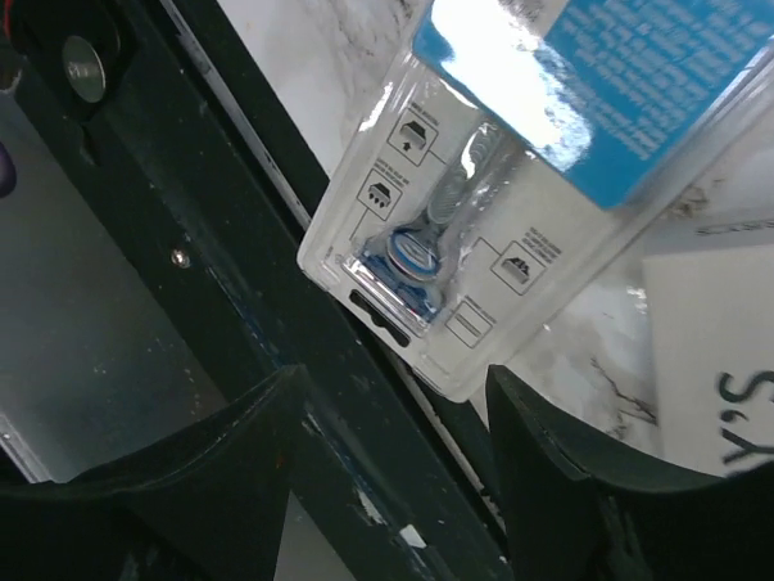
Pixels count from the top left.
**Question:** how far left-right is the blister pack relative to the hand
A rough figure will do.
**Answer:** Right: 4 cm

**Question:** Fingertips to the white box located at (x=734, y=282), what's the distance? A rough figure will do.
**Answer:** 9 cm

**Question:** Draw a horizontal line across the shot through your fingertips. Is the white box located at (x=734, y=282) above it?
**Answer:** Yes

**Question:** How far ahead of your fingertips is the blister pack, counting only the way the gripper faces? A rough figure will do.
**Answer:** 5 cm

